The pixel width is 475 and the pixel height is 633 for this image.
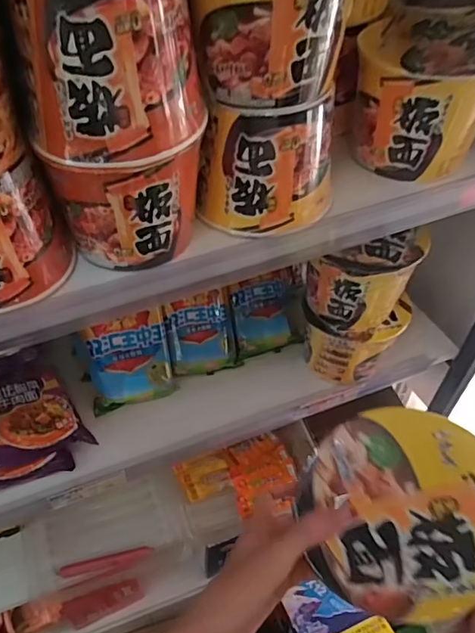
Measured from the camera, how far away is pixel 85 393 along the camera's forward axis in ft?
2.526

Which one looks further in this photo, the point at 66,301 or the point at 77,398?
the point at 77,398

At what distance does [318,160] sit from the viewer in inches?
20.99

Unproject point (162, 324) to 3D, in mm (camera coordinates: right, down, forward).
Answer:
(-106, 14, 730)

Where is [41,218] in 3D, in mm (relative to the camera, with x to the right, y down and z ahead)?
(-168, -81, 453)

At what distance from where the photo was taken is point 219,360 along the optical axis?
792mm

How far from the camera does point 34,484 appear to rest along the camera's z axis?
24.85 inches

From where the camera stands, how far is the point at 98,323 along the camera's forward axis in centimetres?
67.8

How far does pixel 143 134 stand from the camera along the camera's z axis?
0.407m

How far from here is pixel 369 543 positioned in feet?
1.139

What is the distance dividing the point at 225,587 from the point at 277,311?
0.533 metres

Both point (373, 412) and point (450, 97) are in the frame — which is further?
point (450, 97)

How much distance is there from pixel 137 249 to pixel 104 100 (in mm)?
125

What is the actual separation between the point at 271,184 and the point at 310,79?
0.083 m

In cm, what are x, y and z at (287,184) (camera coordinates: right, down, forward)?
(4.3, -11.4, 51.1)

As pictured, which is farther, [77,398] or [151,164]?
[77,398]

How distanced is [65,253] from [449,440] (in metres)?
0.370

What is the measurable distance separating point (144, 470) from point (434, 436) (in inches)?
27.49

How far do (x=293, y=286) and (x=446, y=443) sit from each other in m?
0.538

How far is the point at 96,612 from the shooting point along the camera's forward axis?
1023 millimetres

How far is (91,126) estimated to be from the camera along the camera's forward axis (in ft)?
1.294

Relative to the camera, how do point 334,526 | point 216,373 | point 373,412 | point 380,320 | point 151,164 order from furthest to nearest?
point 216,373 → point 380,320 → point 151,164 → point 373,412 → point 334,526

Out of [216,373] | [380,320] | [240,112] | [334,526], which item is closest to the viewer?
[334,526]
